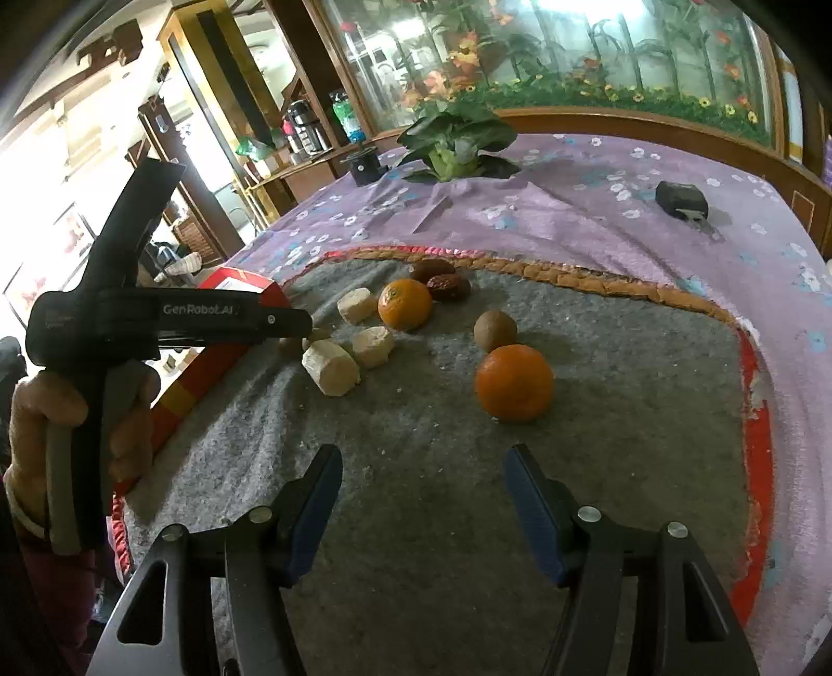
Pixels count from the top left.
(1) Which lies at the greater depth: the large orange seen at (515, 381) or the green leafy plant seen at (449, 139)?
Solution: Farther: the green leafy plant
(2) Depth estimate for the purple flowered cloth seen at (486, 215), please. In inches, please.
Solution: I'd estimate 10.8 inches.
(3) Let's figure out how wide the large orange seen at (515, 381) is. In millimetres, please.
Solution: Around 33 millimetres, I'd say.
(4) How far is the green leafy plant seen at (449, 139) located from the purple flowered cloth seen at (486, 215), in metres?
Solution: About 0.149 metres apart.
